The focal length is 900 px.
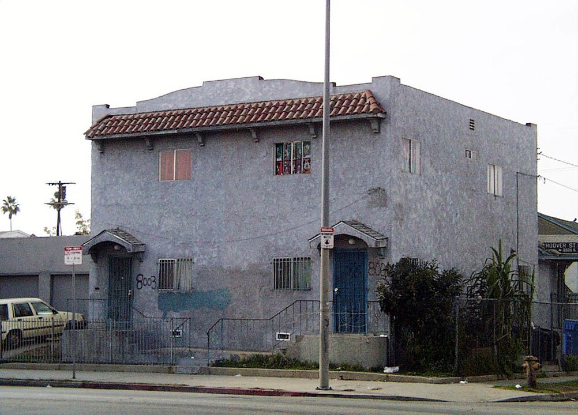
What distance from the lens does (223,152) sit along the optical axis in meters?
27.0

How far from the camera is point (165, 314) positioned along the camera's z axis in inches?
1077

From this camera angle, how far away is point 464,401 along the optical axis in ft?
57.4

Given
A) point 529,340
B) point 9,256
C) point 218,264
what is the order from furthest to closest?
1. point 9,256
2. point 218,264
3. point 529,340

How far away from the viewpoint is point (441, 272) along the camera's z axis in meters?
25.6

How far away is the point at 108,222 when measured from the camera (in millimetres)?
28828

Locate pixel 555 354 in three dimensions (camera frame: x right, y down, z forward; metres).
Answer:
(7.21, 3.98, 24.31)

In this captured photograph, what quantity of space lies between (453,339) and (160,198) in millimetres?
10713

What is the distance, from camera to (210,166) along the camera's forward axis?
27.1 m

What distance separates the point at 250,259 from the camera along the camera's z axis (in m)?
26.3

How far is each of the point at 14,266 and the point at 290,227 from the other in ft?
61.1

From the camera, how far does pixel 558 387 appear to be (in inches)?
774

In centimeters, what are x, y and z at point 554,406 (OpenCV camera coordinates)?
(501, 376, 1691)

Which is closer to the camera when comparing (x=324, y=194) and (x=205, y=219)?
(x=324, y=194)

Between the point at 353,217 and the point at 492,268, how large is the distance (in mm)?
4078

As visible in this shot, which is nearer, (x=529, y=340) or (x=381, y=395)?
(x=381, y=395)

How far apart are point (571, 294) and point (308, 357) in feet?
45.9

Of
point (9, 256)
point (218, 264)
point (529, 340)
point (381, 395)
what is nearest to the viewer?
point (381, 395)

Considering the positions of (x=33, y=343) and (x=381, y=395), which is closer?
(x=381, y=395)

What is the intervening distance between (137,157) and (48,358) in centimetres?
676

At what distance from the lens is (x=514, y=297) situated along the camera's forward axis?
74.2 ft

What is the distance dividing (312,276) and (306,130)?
164 inches

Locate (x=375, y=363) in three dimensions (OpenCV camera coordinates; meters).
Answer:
(2.15, 3.89, 22.27)
